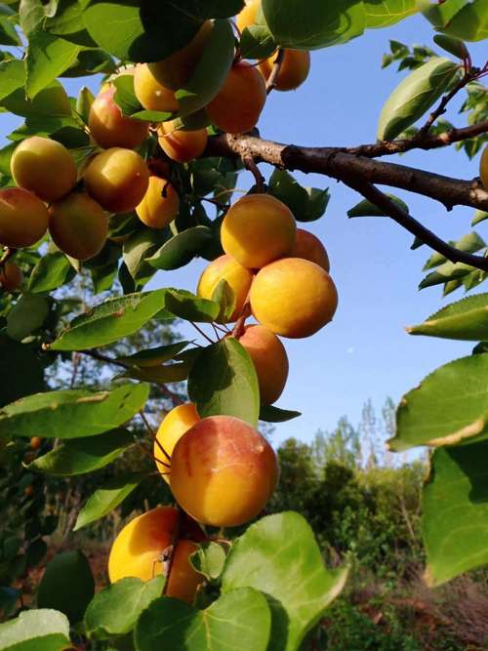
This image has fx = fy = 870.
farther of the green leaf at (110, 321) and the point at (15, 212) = The point at (15, 212).
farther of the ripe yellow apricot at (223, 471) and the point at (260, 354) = The point at (260, 354).
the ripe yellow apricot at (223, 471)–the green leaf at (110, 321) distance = 8 cm.
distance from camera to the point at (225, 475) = 36 cm.
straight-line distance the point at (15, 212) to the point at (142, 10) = 14 cm.
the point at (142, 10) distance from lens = 38 cm.
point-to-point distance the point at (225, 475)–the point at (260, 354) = 8 cm.
